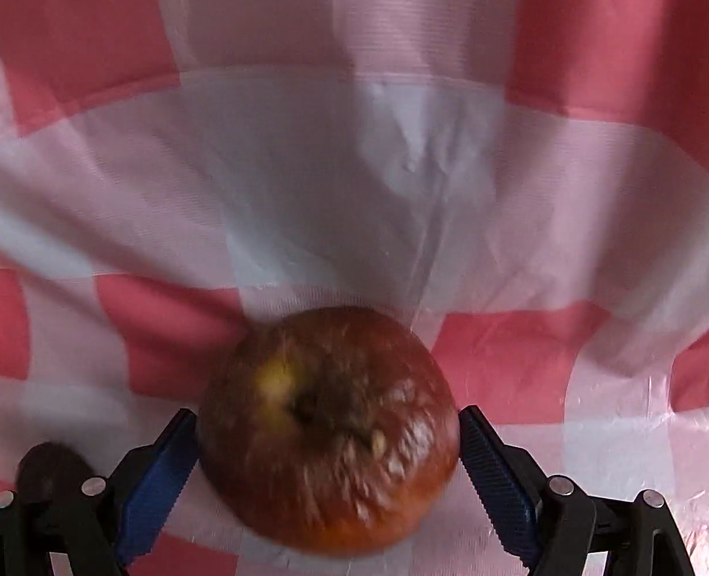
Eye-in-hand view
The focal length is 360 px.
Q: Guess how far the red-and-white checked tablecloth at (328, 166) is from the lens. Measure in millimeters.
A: 61 millimeters, roughly.
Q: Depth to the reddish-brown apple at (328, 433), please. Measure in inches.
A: The depth is 2.7 inches.
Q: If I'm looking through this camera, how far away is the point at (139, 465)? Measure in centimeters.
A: 6.9 centimeters.
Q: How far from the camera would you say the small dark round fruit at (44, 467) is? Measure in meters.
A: Estimated at 0.080 meters.
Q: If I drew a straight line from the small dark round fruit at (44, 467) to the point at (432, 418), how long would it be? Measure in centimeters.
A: About 13.4 centimeters apart.
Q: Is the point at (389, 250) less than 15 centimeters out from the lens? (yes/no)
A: yes
